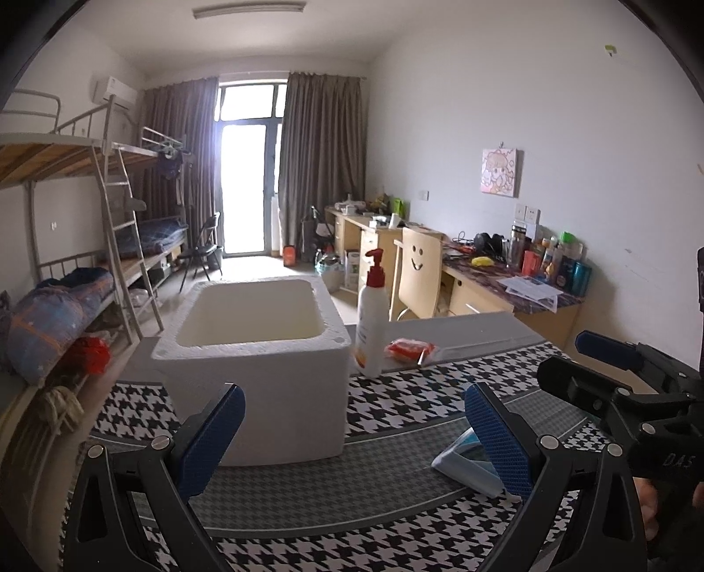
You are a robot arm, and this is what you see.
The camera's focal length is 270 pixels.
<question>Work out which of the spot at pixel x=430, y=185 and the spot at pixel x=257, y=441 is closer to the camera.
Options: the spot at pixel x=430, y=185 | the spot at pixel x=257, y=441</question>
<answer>the spot at pixel x=257, y=441</answer>
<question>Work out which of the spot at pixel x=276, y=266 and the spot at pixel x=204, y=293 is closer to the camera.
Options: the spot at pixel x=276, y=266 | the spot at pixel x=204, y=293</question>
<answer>the spot at pixel x=204, y=293</answer>
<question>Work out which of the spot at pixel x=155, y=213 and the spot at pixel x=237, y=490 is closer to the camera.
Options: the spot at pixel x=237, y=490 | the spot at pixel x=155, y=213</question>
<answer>the spot at pixel x=237, y=490</answer>
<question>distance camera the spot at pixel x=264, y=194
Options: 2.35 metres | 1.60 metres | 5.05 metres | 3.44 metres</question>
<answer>3.44 metres</answer>
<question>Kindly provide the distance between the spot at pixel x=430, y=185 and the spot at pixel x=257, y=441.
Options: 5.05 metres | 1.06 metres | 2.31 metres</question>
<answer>2.31 metres</answer>
